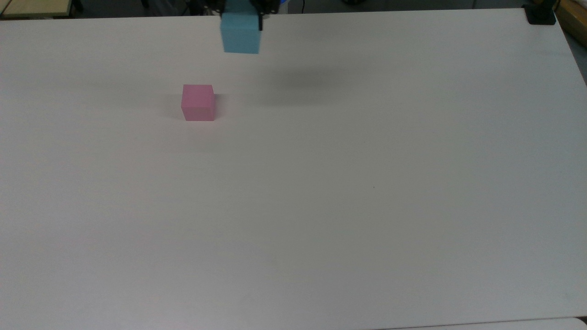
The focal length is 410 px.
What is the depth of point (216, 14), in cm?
66.9
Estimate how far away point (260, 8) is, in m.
0.64
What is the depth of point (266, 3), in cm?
64.9
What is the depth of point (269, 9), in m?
0.64
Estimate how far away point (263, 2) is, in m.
0.65
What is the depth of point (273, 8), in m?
0.64
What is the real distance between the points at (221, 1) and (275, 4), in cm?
8.2
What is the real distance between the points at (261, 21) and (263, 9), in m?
0.03
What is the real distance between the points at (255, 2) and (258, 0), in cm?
1.0
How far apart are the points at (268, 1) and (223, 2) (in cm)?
7.2
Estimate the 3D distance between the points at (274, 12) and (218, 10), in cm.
8.9
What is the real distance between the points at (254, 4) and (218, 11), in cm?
6.4
